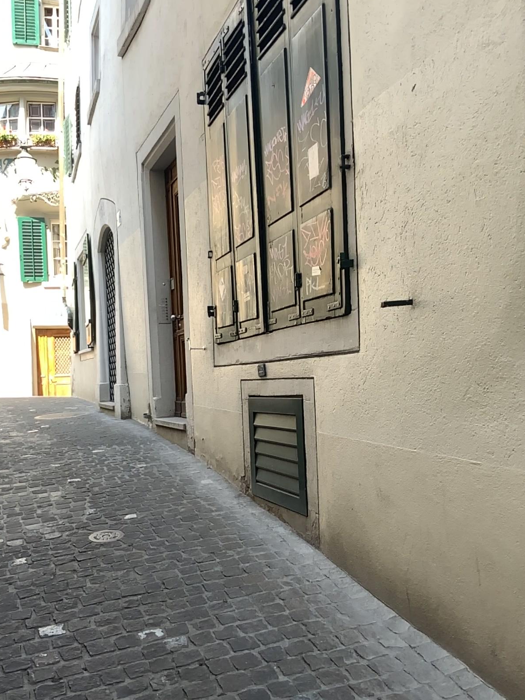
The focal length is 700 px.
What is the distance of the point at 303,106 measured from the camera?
350cm

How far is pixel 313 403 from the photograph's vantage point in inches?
140

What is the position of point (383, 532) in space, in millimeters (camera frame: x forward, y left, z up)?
(2910, -501, -757)

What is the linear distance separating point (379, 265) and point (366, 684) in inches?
61.2

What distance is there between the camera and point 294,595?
3.00 m

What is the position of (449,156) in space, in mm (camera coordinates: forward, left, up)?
(2379, -619, 641)

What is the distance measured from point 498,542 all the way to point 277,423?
1.91 m

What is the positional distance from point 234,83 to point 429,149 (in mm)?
2152

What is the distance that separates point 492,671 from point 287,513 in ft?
5.66

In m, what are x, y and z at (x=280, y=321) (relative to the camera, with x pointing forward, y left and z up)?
(3.89, -0.10, 0.16)

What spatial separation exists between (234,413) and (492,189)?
282 cm

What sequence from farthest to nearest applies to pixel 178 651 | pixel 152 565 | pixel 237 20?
1. pixel 237 20
2. pixel 152 565
3. pixel 178 651

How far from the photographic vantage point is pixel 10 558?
3.51 metres

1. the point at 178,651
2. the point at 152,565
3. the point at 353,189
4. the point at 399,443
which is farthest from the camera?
the point at 152,565

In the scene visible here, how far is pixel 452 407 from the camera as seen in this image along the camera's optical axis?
2.44 meters

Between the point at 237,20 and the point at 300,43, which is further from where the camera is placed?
the point at 237,20

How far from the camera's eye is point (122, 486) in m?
4.81

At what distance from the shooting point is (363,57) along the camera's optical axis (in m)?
2.93

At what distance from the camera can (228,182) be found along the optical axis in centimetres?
449

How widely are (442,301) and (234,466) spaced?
2622mm

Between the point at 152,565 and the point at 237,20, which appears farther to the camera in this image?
the point at 237,20

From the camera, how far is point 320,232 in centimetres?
338

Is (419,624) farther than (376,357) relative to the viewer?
No
